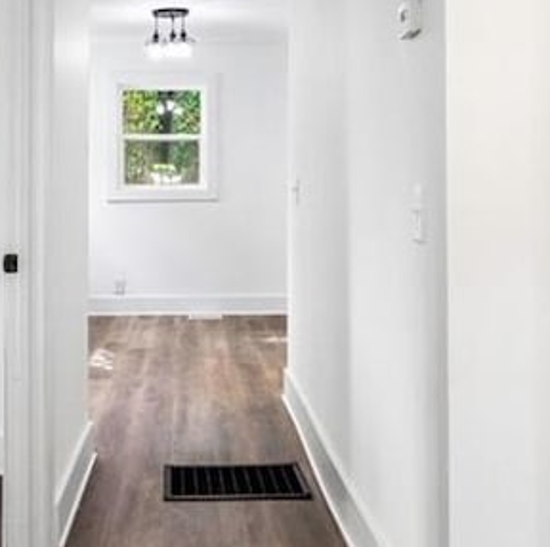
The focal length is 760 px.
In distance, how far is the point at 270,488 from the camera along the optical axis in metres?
3.05

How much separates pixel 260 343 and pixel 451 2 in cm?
438

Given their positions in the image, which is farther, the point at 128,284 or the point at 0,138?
the point at 128,284

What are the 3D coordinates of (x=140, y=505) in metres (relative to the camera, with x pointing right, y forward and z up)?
(-0.51, 2.86, -0.86)

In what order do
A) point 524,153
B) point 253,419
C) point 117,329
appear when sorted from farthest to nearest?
point 117,329
point 253,419
point 524,153

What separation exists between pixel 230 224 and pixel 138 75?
158cm

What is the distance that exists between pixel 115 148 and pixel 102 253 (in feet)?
3.16

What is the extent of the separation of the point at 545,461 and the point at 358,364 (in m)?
0.89

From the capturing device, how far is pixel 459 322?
1.65 m

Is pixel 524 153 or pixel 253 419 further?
pixel 253 419

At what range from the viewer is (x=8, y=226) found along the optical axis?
2.34 metres

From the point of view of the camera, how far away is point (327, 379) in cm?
311

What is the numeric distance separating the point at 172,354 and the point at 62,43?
10.5 feet

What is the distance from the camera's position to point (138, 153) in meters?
6.82

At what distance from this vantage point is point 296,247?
396cm

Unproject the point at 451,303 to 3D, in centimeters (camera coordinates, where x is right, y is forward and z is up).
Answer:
(37, 164, -6)

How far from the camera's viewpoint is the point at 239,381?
471 centimetres

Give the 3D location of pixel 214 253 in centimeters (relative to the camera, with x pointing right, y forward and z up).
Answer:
(-56, 695, 19)

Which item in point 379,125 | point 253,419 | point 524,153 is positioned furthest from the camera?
point 253,419

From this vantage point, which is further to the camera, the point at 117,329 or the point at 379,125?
the point at 117,329

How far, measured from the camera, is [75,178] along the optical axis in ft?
9.37

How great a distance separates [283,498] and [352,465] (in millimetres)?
458

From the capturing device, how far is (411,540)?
1.97m
